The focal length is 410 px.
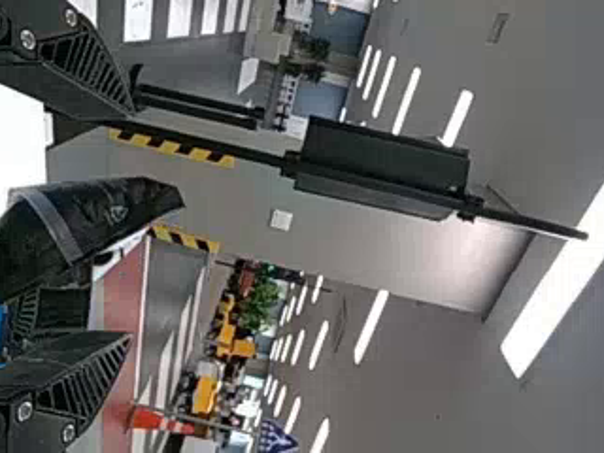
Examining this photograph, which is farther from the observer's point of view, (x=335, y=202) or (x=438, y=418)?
(x=438, y=418)

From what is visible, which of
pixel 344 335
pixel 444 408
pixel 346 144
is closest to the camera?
pixel 346 144

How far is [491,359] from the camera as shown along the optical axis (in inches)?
103.26

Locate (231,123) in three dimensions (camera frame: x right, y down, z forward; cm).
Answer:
(-41.3, -59.7, 234.2)

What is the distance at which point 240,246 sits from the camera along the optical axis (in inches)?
104.19

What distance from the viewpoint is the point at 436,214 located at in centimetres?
180.7

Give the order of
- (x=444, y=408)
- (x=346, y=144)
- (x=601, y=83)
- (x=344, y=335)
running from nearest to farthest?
(x=346, y=144) < (x=601, y=83) < (x=444, y=408) < (x=344, y=335)

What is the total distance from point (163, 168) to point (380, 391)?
3295 mm

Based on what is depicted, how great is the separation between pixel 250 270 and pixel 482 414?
7548mm

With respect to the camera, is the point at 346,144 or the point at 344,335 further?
the point at 344,335

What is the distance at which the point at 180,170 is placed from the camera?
2438 mm

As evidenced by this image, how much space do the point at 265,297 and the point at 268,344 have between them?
1.883 meters

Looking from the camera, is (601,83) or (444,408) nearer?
(601,83)

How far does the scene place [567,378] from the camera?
2.007 m

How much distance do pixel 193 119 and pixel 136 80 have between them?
443 millimetres

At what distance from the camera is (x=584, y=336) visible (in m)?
1.965

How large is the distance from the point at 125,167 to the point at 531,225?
217.5 centimetres

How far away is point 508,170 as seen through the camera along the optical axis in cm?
296.7

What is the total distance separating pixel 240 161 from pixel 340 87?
10.303m

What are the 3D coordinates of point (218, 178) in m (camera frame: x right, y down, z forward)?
(-0.512, -0.293, 2.451)

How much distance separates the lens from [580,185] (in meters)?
2.234

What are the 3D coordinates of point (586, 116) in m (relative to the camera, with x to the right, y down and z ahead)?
(1.556, -0.609, 2.319)

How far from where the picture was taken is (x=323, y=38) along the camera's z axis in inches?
448.65
